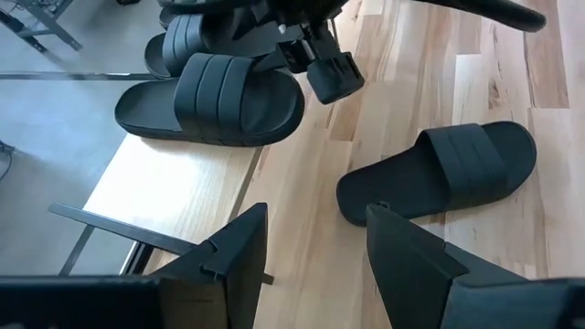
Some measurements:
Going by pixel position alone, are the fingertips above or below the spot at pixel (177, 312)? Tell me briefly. The fingertips appear above the spot at pixel (177, 312) in the frame.
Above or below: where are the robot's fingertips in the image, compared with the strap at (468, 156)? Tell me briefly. In the image, the robot's fingertips are below the strap at (468, 156).
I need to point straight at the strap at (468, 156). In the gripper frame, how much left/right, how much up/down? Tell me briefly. You'd move 18.7 centimeters right and 4.8 centimeters down.
